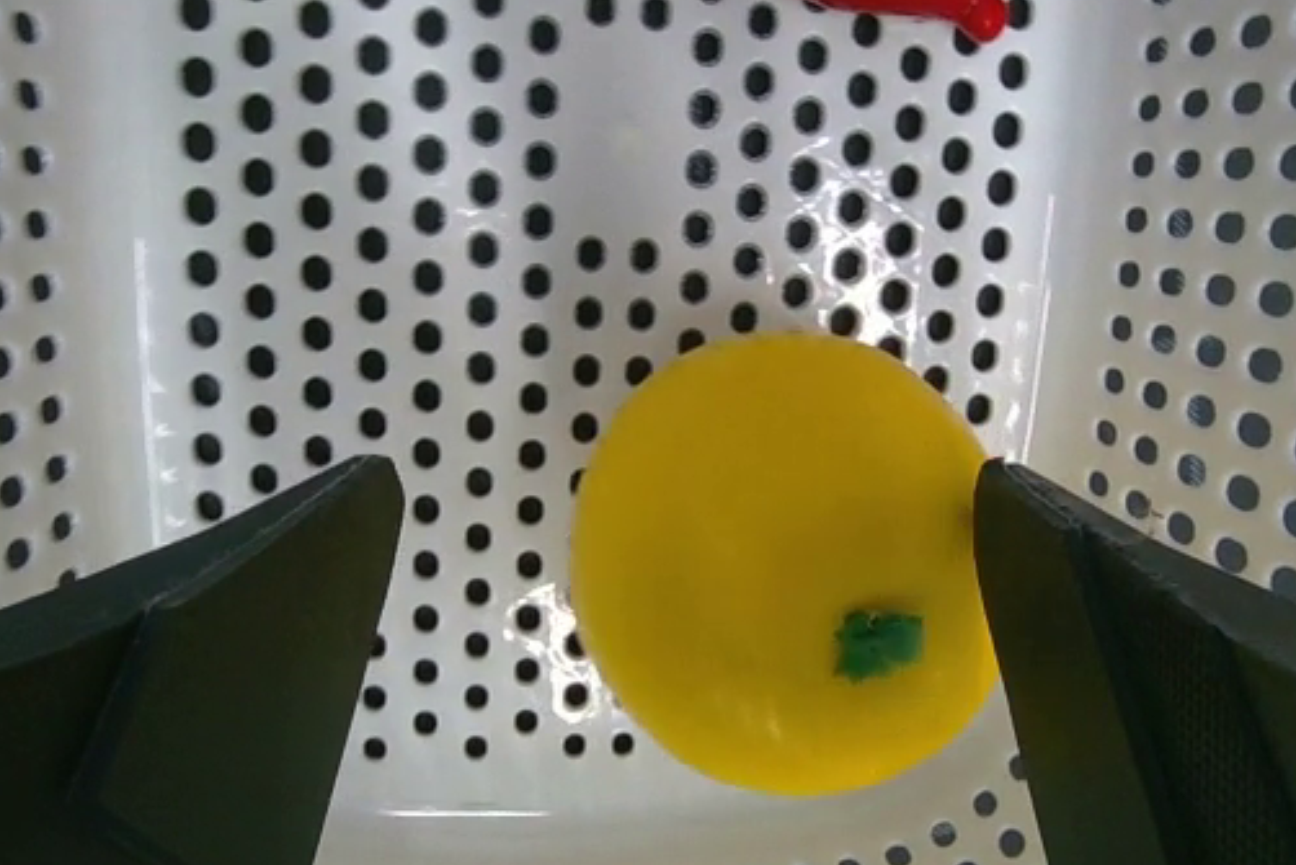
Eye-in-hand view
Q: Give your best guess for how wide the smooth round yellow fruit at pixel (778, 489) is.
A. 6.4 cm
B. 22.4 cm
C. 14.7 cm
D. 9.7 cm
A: A
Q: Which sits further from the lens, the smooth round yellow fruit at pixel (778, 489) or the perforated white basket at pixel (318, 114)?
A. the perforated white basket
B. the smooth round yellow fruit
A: A
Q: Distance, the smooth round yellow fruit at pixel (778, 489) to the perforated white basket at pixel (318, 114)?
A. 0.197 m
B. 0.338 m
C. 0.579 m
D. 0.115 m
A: D
